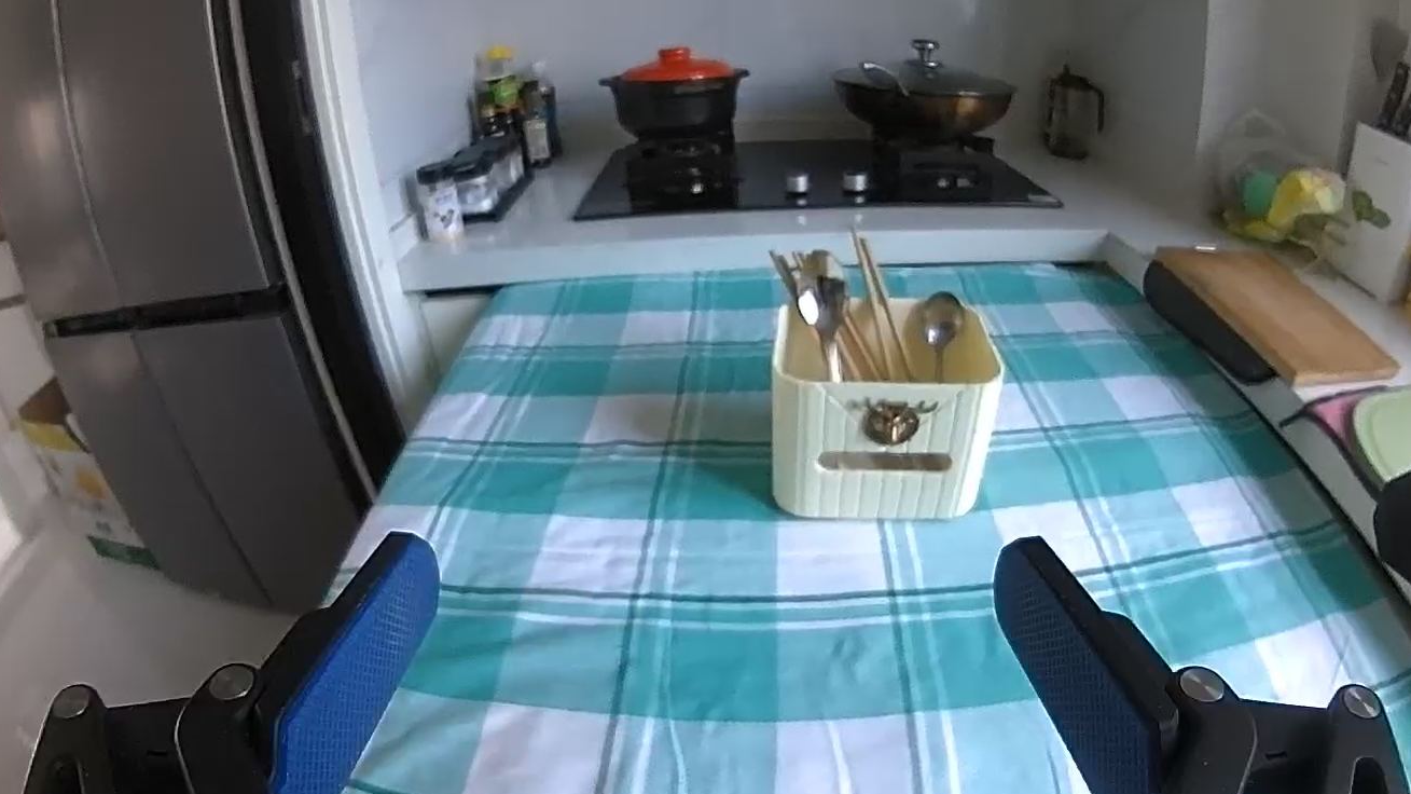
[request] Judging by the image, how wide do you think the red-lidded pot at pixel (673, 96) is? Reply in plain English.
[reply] About 20.3 centimetres, judging by the image.
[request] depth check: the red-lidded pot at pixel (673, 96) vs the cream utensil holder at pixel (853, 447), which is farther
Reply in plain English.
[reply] The red-lidded pot is deeper.
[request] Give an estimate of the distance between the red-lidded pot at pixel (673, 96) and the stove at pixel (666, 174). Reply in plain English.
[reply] It comes to 13.0 centimetres.
